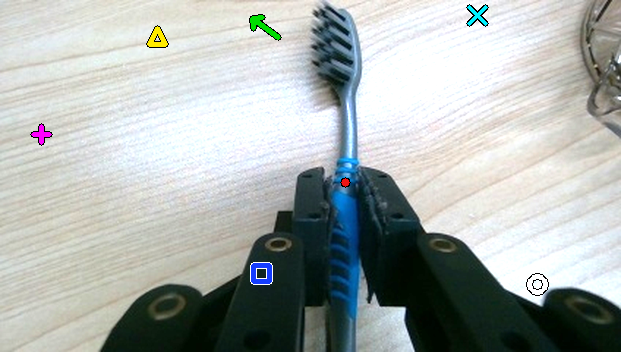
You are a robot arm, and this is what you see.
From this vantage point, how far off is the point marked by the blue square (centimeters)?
6.1 centimetres
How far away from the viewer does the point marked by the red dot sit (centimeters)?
9.3 centimetres
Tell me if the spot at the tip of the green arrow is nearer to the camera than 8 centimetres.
no
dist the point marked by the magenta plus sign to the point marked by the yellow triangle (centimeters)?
5.5 centimetres
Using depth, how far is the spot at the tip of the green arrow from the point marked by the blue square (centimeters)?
10.3 centimetres
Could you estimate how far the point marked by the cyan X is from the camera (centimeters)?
12.9 centimetres
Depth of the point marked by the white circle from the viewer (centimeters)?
11.1 centimetres
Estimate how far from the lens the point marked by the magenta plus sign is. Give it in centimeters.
11.3 centimetres
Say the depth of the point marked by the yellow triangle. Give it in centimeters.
12.1 centimetres
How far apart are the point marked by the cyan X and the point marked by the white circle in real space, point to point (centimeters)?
10.6 centimetres
